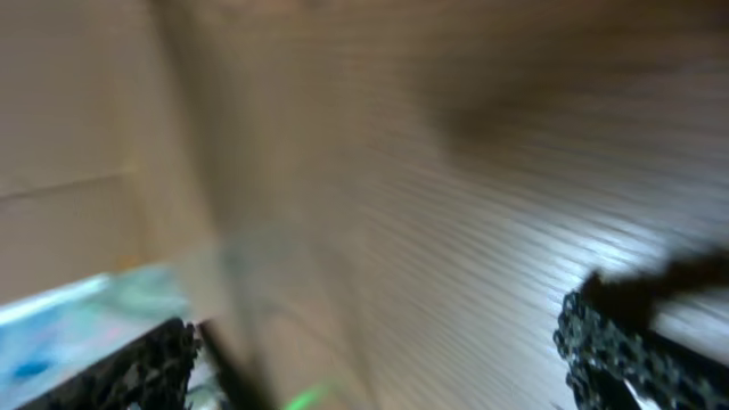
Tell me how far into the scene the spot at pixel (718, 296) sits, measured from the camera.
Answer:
2.8 in from the camera.
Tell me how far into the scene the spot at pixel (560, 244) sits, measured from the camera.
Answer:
3.7 in from the camera.
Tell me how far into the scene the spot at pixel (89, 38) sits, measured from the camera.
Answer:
24.4 in from the camera.
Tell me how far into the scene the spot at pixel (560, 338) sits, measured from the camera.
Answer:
3.7 in from the camera.
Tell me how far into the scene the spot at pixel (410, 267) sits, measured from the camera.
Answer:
5.6 in from the camera.
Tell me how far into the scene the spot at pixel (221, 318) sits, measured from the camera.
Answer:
17.6 in from the camera.
